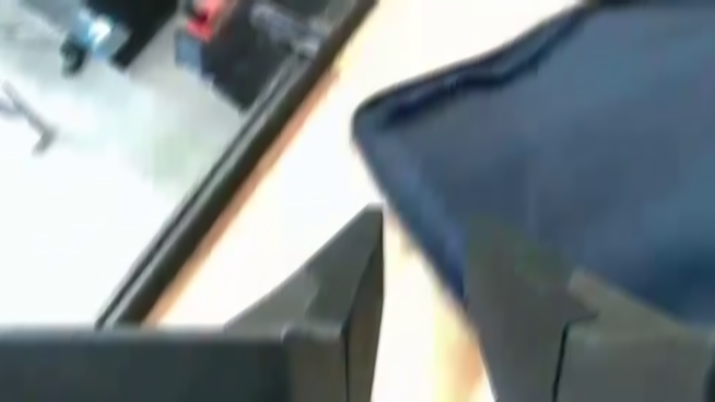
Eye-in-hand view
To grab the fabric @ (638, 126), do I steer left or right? right
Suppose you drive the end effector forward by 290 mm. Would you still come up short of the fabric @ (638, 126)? no
